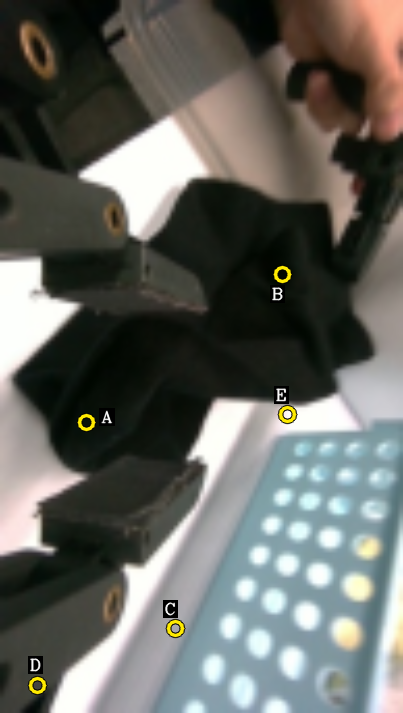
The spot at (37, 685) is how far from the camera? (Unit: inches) 1.9
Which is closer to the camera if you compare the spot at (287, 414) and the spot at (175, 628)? spot at (175, 628)
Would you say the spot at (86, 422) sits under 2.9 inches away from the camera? no
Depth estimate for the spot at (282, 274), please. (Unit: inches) 7.7
